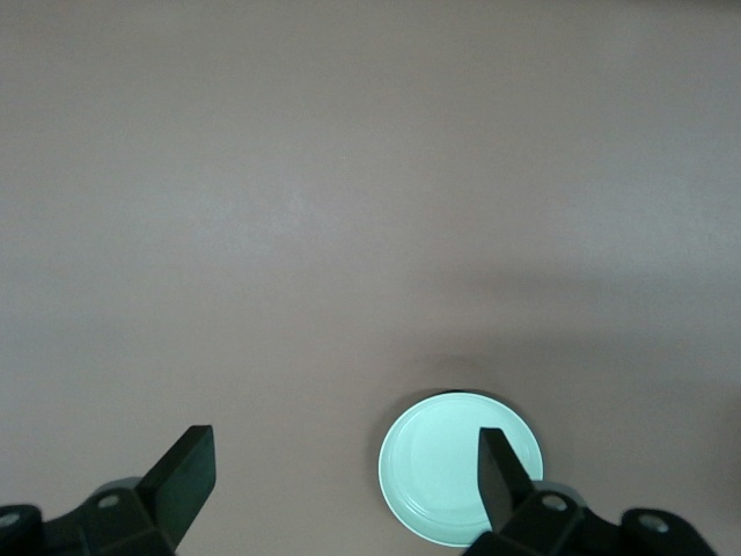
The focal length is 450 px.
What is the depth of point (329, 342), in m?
0.544
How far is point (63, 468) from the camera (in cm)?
57.2
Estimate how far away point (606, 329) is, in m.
0.527
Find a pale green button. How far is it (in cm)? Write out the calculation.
Pixel: (428, 462)
Endpoints: (399, 518), (510, 409)
Span in the image = √((510 − 399)² + (518 − 409)²) = 156 px
Physical span ≈ 18.6 cm
Distance = focal length × physical span ÷ span in the image = 450 × 18.6 ÷ 156 = 53.7 cm
